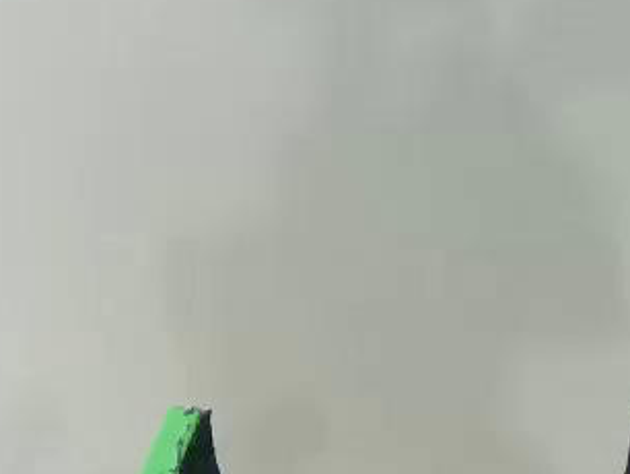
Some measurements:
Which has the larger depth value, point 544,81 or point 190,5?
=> point 190,5
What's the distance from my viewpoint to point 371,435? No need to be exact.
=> roughly 26 centimetres
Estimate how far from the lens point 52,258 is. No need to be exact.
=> roughly 30 centimetres
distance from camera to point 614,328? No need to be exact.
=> roughly 24 centimetres
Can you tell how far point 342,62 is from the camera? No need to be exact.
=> roughly 27 centimetres
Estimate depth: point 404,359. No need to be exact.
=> roughly 26 centimetres
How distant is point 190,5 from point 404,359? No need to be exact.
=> roughly 16 centimetres
